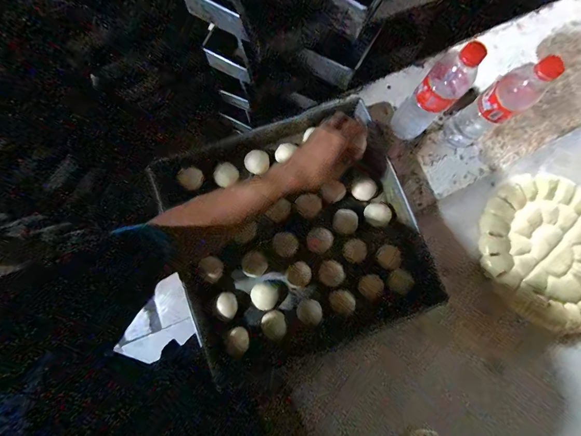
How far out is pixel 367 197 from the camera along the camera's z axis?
1.893ft

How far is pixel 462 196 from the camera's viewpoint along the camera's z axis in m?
0.61

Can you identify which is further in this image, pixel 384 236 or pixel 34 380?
pixel 384 236

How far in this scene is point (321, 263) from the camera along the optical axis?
1.800 ft

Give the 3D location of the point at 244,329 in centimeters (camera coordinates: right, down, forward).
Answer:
(-8.2, 19.7, 52.1)

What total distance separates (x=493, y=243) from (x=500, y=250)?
1.8 cm

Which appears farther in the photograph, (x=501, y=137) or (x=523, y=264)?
(x=501, y=137)

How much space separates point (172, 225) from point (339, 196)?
0.31 metres

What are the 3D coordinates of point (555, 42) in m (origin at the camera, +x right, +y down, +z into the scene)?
(0.596, -0.395, 0.668)

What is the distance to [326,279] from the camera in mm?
549

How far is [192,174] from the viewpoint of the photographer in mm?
563

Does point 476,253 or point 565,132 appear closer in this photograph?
point 476,253

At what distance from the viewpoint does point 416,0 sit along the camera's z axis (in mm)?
573

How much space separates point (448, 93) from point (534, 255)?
360 millimetres

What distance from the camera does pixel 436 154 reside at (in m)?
0.61

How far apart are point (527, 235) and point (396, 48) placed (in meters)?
0.45

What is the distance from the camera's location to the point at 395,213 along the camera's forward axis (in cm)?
55.8

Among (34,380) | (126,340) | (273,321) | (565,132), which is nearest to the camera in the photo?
(126,340)

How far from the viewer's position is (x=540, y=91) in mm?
438

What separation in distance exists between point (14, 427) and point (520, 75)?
81.4 cm

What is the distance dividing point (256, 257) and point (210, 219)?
16.2cm

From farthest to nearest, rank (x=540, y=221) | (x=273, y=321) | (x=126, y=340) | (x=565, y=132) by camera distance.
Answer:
(x=565, y=132), (x=540, y=221), (x=273, y=321), (x=126, y=340)

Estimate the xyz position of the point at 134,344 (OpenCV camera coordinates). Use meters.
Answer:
(-0.174, 0.142, 0.329)
